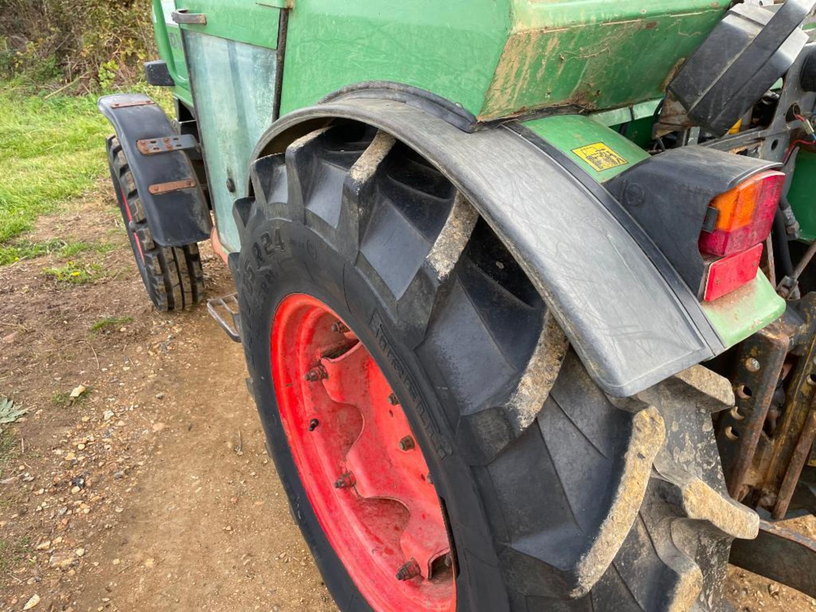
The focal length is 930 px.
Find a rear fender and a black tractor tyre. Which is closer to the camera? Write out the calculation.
Rear fender: pixel (551, 242), depth: about 172.9 cm
Black tractor tyre: pixel (151, 257), depth: about 378.2 cm
Depths: 172.9 < 378.2
Closer to the camera: rear fender
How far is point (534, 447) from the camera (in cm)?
176.6
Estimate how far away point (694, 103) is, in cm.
198.3
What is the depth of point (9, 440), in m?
3.372
